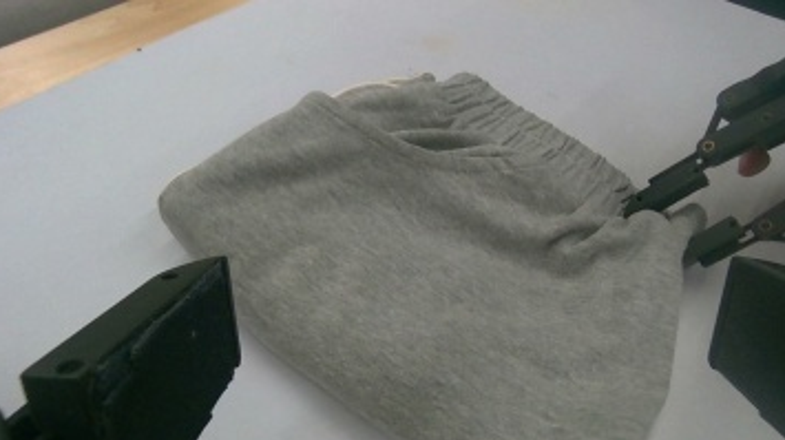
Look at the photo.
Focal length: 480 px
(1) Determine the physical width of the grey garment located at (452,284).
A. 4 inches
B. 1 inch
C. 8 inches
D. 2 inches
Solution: C.
